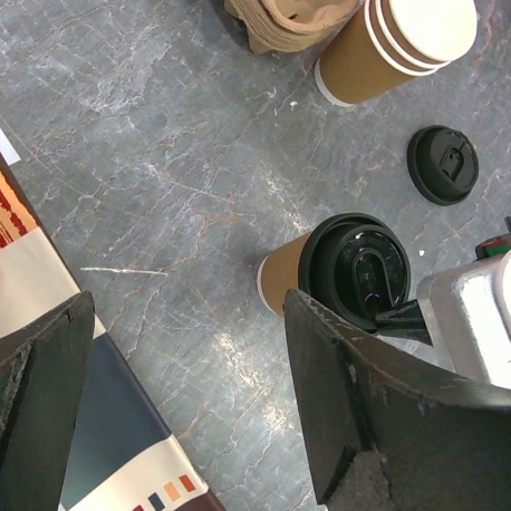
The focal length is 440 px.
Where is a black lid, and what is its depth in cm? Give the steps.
Location: (443, 162)
Opposite edges: (442, 126), (442, 204)
Size in the image = 204 - 126 = 78 px
Real size ≈ 8.3 cm
Distance = focal length · real size / size in the image = 440 · 8.3 / 78 = 46.8 cm
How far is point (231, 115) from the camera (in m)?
0.400
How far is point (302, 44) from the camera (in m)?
0.370
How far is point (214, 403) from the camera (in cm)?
35.7
